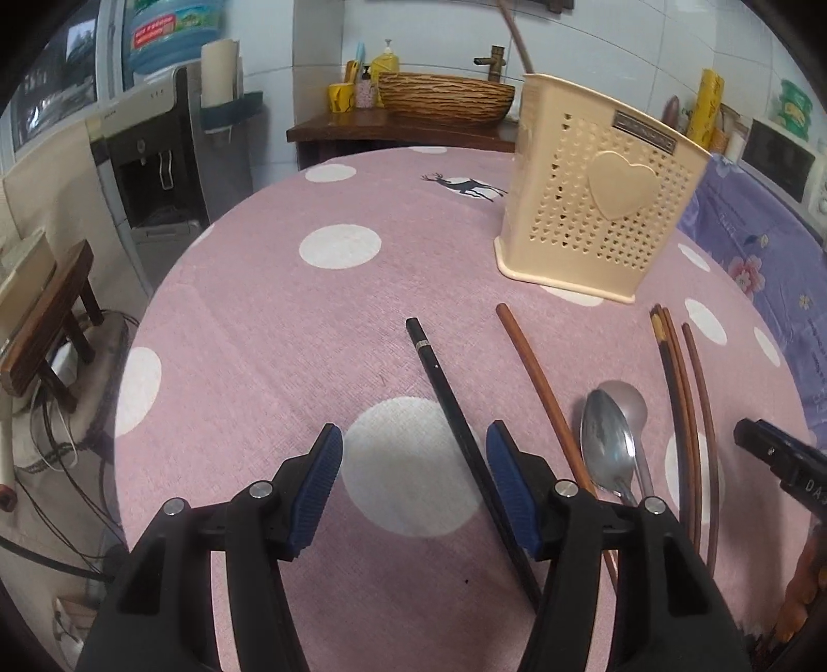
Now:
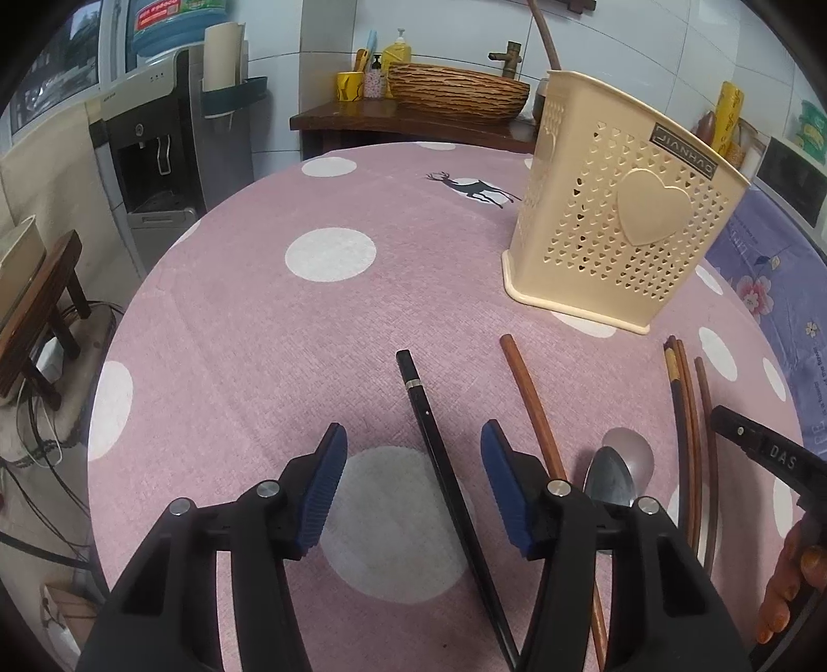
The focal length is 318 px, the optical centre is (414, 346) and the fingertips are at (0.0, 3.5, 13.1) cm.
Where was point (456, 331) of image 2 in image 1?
[456, 303]
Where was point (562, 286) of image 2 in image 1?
[549, 262]
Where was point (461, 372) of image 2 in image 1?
[464, 335]
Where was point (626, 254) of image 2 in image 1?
[603, 228]
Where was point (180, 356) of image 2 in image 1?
[206, 337]
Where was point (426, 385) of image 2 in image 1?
[434, 346]
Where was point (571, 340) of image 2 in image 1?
[560, 308]
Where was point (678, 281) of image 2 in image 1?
[656, 252]
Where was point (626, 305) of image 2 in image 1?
[610, 276]
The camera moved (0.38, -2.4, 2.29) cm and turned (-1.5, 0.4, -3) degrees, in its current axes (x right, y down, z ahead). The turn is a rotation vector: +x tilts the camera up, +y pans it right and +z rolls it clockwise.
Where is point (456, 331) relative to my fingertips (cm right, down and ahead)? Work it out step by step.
Same point in image 1: (456, 303)
Lens distortion: small
With the camera's turn undone = (456, 303) rotated by (1.5, -0.4, 3) degrees = (456, 297)
Shift in y = 297 - 331 = -34 px
Pixels from centre = 297 - 346 = -49 px
Depth = (focal length * move down - pixels from centre * move ahead) / shift = (318 * (-2.4) - (-49) * 2.29) / (-34) = (-763.2 - (-112.21)) / (-34) = -650.99 / (-34) = 19.1 cm
Right of the camera = (x - centre x) * depth / focal length = (456 - 414) * 19.1 / 318 = 2.5 cm
Down from the camera = (y - centre y) * depth / focal length = (331 - 346) * 19.1 / 318 = -0.9 cm
Offset = (right, down, depth) - fingertips = (2.5, -0.9, 19.1) - (0.0, 3.5, 13.1) = (2.5, -4.4, 6.0) cm
If I closed now, would that point be between the fingertips? no
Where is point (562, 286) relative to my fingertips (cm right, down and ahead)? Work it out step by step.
Same point in image 1: (549, 262)
Lens distortion: too large to triangulate
Depth: about 19.7 cm
Right of the camera: about 10.1 cm
Down from the camera: about -4.1 cm
Offset = (right, down, depth) - fingertips = (10.1, -4.1, 19.7) - (0.0, 3.5, 13.1) = (10.1, -7.6, 6.6) cm
If I closed now, would that point be between the fingertips? no
